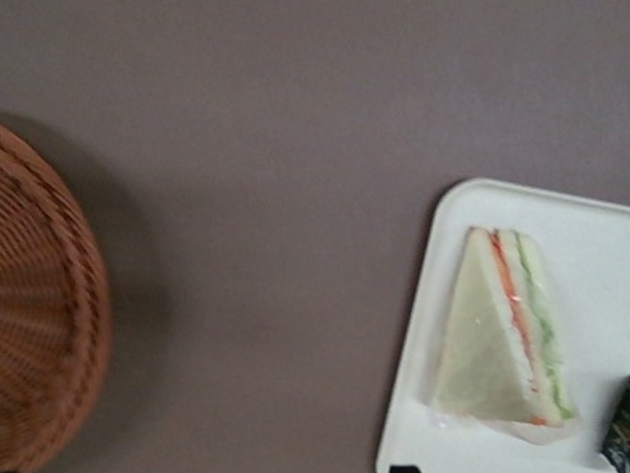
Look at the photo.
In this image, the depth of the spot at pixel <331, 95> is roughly 45.2 centimeters.
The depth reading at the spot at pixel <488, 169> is 46.4 centimeters.
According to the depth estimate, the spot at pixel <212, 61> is 44.5 centimeters from the camera.
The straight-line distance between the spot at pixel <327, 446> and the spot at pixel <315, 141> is 24.1 centimeters.
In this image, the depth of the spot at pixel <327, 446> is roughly 49.4 centimeters.
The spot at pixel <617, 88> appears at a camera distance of 45.9 centimeters.
